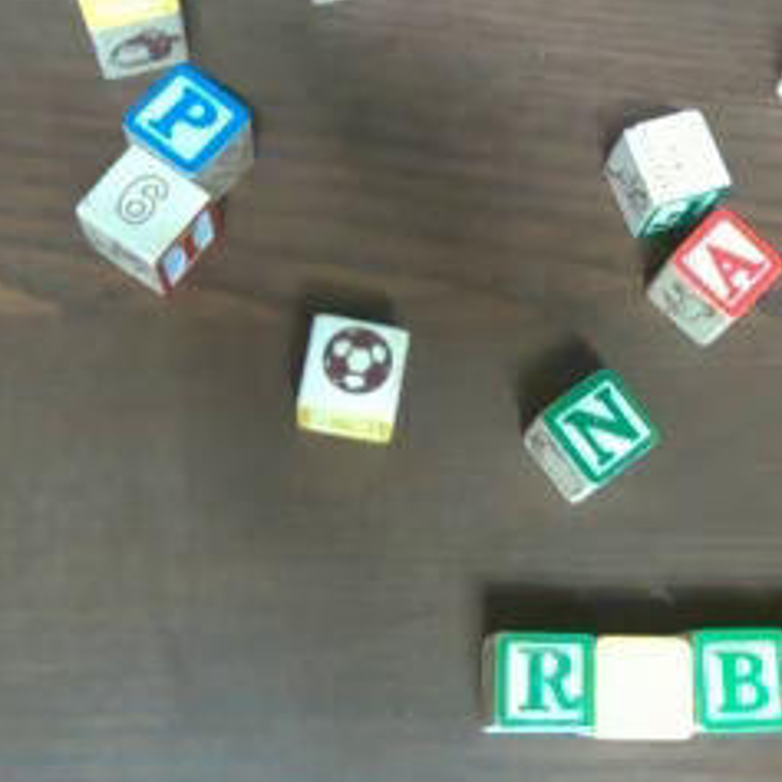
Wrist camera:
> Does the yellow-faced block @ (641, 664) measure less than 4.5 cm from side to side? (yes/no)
Yes.
